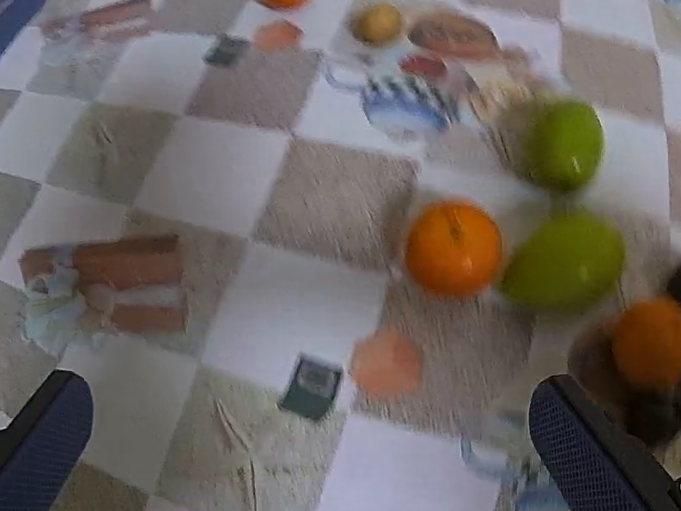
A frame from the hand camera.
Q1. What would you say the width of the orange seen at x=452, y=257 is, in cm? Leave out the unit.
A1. 3.9

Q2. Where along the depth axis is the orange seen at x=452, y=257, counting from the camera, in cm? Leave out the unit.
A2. 19.6

